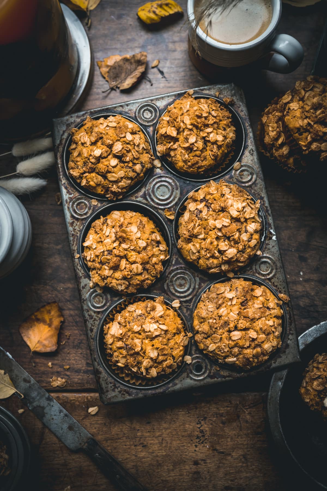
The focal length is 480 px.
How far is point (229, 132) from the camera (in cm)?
40.3
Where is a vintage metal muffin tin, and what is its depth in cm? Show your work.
Pixel: (175, 268)
Edges: (151, 98), (190, 388)
Size in pixels = sqrt((190 - 151)^2 + (388 - 98)^2) = 293 px
Real size ≈ 24.7 cm
Depth = focal length * real size / size in pixels = 480 * 24.7 / 293 = 40.5 cm
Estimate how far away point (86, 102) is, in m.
0.454
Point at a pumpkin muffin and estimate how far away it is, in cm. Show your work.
Pixel: (219, 227)
Edges: (212, 272), (227, 183)
Size in pixels = sqrt((227 - 212)^2 + (272 - 183)^2) = 90 px
Real size ≈ 7.4 cm
Depth = focal length * real size / size in pixels = 480 * 7.4 / 90 = 39.5 cm
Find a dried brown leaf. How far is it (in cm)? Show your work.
Pixel: (123, 69)
Edges: (102, 75), (146, 63)
Size in pixels = sqrt((146 - 102)^2 + (75 - 63)^2) = 46 px
Real size ≈ 4.2 cm
Depth = focal length * real size / size in pixels = 480 * 4.2 / 46 = 43.8 cm
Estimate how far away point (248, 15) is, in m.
0.389
